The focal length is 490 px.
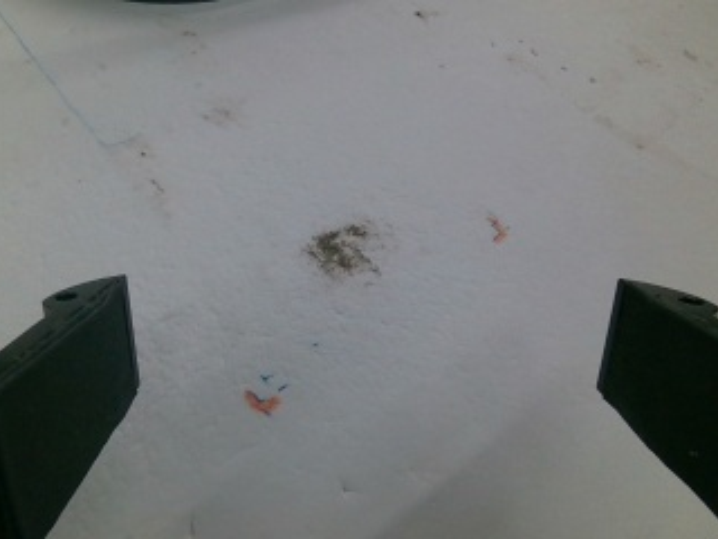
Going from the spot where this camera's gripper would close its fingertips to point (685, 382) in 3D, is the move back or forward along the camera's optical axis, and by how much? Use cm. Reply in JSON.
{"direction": "back", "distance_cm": 3.2}

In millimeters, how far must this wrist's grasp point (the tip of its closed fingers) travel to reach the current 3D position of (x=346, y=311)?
28

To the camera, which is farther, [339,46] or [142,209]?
[339,46]

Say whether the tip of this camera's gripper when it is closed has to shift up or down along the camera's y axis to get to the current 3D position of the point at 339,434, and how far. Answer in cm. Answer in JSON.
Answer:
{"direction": "down", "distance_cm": 3.4}

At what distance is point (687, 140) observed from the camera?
8.86 inches

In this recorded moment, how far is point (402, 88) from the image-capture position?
20.8cm

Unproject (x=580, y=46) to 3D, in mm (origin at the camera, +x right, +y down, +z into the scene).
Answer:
(113, -115, 258)

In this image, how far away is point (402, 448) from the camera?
121mm

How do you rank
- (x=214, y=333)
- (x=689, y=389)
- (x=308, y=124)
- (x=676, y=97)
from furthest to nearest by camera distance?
(x=676, y=97) > (x=308, y=124) > (x=214, y=333) > (x=689, y=389)

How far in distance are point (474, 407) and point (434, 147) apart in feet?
0.334

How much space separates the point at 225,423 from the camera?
0.115 meters

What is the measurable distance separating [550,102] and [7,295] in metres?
0.221

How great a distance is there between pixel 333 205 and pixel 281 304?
4.2 cm

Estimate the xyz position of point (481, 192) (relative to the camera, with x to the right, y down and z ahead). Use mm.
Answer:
(44, -28, 180)

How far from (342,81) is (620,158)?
119 millimetres

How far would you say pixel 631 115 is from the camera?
228 mm

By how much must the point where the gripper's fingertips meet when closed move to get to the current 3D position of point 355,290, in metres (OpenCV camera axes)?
(-0.002, 0.000, 0.032)

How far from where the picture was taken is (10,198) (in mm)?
139

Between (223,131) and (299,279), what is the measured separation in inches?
2.70

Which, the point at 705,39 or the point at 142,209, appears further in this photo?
the point at 705,39

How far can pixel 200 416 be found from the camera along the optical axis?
115 millimetres

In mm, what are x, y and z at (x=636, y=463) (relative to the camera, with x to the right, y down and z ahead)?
(71, 50, 131)

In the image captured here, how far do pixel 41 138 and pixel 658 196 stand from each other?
0.228m

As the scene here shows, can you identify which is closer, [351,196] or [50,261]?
[50,261]

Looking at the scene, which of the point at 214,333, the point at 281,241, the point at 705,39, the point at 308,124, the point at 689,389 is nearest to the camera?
the point at 689,389

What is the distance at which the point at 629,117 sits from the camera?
8.93 inches

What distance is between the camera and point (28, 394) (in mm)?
57
